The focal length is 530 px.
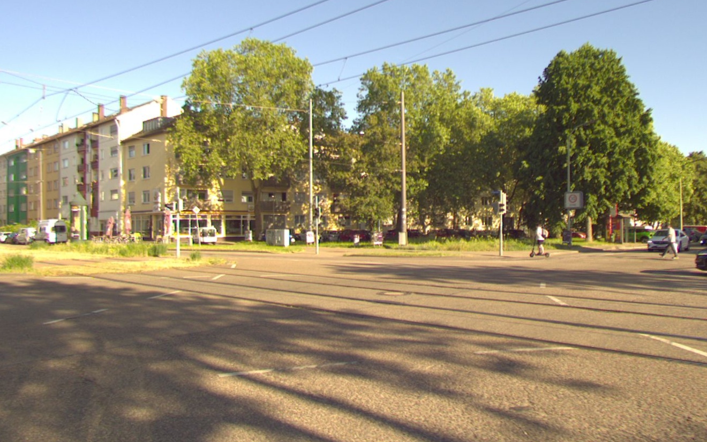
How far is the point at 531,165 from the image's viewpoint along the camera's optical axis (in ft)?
145

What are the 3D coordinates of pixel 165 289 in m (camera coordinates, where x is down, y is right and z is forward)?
(1.65, -4.65, 13.56)

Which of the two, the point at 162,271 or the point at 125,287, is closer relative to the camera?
the point at 125,287

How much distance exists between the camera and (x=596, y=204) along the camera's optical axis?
41.9 meters

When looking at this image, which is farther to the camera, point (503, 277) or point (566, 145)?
point (566, 145)

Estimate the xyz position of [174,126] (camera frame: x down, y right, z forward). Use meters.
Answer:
(-10.88, -21.16, 64.58)

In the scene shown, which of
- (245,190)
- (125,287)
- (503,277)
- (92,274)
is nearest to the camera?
(125,287)

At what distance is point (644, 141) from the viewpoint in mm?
41346

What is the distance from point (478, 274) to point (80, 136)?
77.6 meters

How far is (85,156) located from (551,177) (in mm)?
65190

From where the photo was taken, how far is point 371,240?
4512 centimetres

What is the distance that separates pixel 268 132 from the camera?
65.1 metres

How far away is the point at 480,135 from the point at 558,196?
16.6 metres

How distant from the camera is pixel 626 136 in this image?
41.1 meters

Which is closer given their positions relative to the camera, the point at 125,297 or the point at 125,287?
the point at 125,297

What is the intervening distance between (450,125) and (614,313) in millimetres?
44459

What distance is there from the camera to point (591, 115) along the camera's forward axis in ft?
132

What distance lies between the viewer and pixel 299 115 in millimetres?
57206

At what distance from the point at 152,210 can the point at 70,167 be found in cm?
2582

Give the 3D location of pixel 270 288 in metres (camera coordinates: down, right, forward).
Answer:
(1.61, -2.01, 13.25)

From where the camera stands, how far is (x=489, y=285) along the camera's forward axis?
518 inches

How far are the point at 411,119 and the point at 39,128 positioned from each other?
3543 cm

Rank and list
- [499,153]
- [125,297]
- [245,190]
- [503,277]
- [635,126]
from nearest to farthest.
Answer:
1. [125,297]
2. [503,277]
3. [635,126]
4. [499,153]
5. [245,190]
